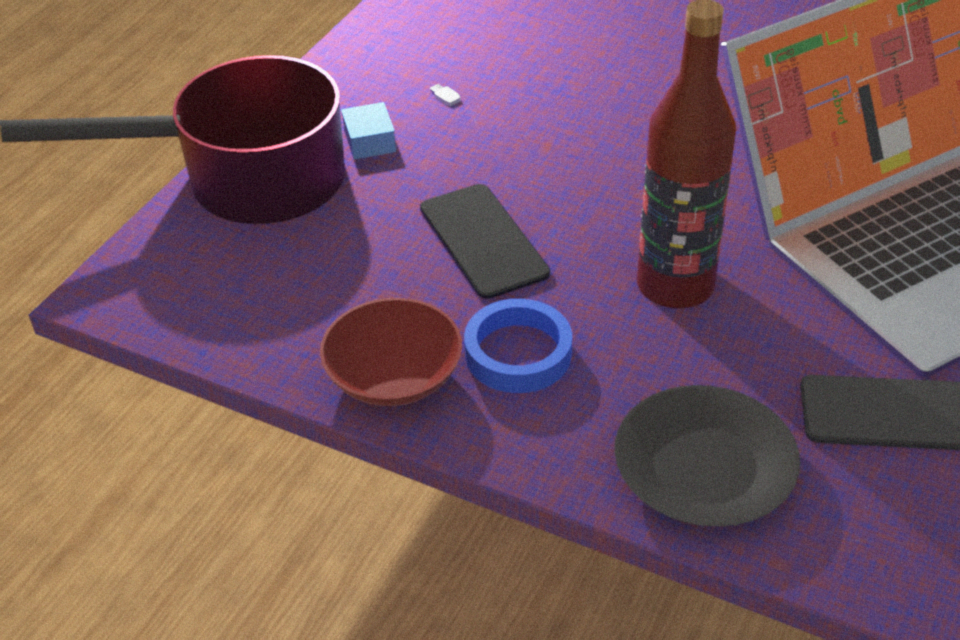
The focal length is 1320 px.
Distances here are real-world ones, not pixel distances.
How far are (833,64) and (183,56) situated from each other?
200.0 cm

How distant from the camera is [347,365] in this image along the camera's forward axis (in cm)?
120.3

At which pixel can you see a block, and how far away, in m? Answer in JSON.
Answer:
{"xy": [368, 130], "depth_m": 1.431}

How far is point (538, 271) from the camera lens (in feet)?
4.236

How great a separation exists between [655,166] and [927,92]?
383 millimetres

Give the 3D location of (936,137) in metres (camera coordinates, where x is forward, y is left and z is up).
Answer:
(1.384, -0.477, 0.191)

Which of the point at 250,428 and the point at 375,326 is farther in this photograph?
the point at 250,428

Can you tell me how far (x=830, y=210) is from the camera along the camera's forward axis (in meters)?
1.339

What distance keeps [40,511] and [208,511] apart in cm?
26.4

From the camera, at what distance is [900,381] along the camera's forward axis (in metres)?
1.175

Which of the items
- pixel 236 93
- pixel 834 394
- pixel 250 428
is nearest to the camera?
pixel 834 394

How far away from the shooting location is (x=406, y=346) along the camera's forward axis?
4.023 feet

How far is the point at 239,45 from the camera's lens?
3025 mm

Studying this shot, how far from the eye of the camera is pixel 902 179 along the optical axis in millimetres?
1374

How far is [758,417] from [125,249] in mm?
651

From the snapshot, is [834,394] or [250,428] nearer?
[834,394]

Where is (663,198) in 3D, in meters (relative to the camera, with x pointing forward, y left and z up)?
(1.179, -0.163, 0.108)

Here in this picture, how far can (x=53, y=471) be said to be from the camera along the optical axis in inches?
83.78
